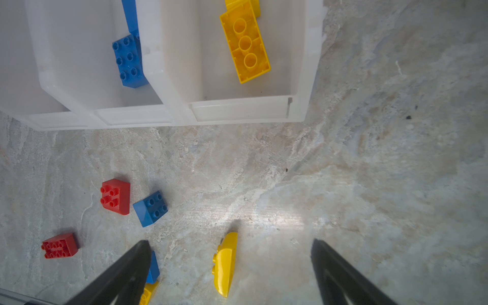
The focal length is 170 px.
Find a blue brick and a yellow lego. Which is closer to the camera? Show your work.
Blue brick: at (151, 208), depth ~ 22.6 cm
Yellow lego: at (224, 258), depth ~ 19.9 cm
Compare the depths: 19.9 < 22.6
Answer: yellow lego
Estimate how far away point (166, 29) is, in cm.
13.4
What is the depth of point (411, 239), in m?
0.18
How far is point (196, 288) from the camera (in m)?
0.26
